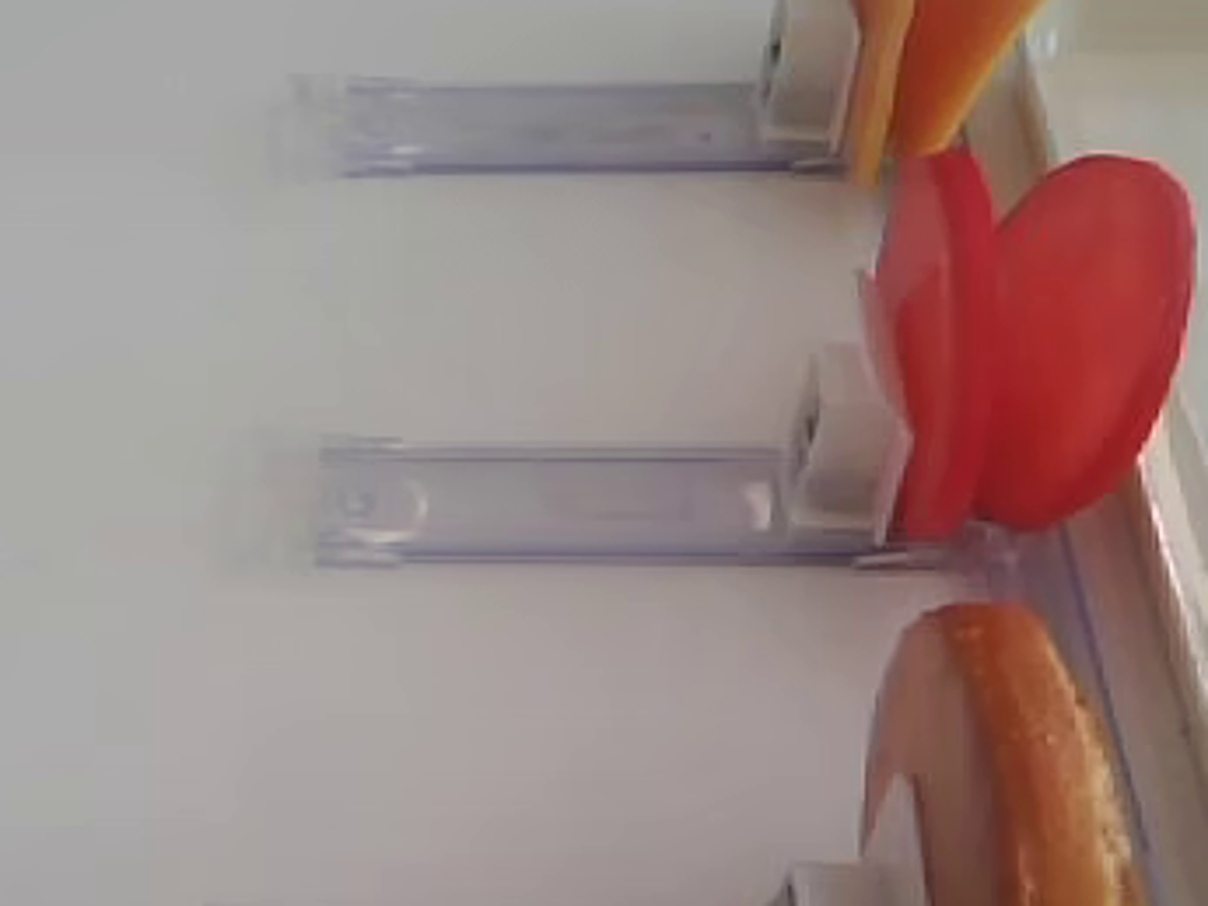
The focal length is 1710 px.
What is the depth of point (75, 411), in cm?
42.5
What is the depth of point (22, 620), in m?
0.388
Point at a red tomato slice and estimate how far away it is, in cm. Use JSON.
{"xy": [1097, 250], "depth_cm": 34.7}
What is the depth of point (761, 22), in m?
0.511
